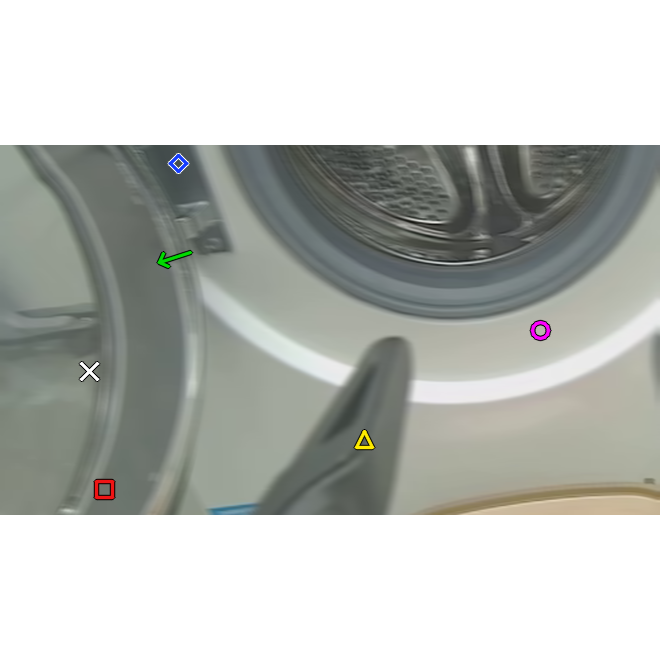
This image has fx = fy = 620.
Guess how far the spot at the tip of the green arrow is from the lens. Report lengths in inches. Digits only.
13.8
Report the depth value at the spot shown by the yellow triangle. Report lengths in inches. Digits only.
3.4
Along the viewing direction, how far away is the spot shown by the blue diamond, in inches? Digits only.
18.5
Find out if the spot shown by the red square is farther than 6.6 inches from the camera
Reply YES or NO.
YES
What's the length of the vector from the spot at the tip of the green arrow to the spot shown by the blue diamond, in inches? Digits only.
5.7
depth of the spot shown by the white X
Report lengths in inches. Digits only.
15.4
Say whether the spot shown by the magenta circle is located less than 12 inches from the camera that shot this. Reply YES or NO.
NO
